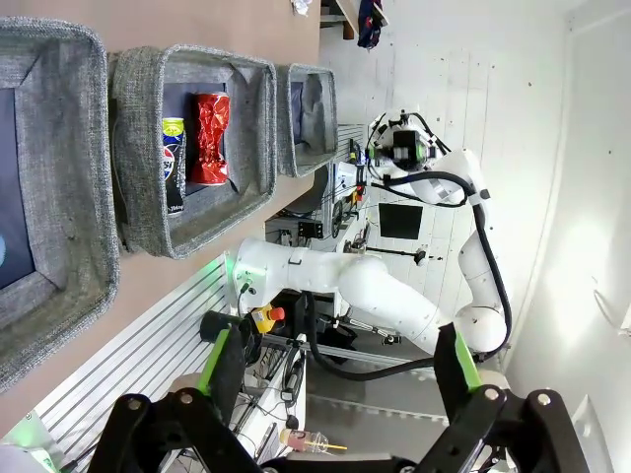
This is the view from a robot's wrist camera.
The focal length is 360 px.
1. I'd like to know which is nearer the camera: the spot at pixel column 373, row 101 or the spot at pixel column 121, row 245.
Options: the spot at pixel column 373, row 101 | the spot at pixel column 121, row 245
the spot at pixel column 121, row 245
2. Give me the range from the camera to the spot at pixel column 401, row 223.
Options: 16.5 feet | 8.9 feet | 4.8 feet
8.9 feet
3. Any idea how far the spot at pixel column 385, row 60 is from the spot at pixel column 373, row 101?
Options: 2.2 feet | 1.4 feet
1.4 feet
4. Find the distance between the spot at pixel column 324, row 35 and the camera.
Options: 6.4 feet | 10.3 feet
10.3 feet
5. depth of the spot at pixel column 326, row 218
Options: 6.6 feet | 3.9 feet | 11.2 feet | 2.3 feet
6.6 feet
6. Less than 9 feet from the camera: is that where the spot at pixel column 318, row 383 is?
Options: Yes | No
No
